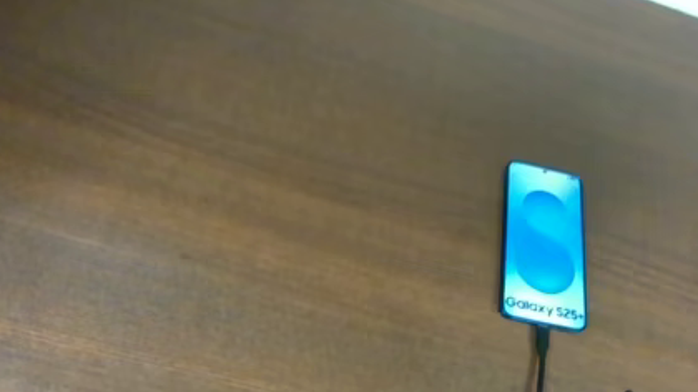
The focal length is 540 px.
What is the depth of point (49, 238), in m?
0.40
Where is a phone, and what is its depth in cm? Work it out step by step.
Pixel: (545, 291)
Opposite edges: (503, 244), (583, 248)
Size in the image = sqrt((583 - 503)**2 + (248 - 244)**2) = 80 px
Real size ~ 7.4 cm
Depth = focal length * real size / size in the image = 540 * 7.4 / 80 = 50.0 cm
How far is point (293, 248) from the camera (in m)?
0.43
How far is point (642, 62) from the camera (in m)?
0.62
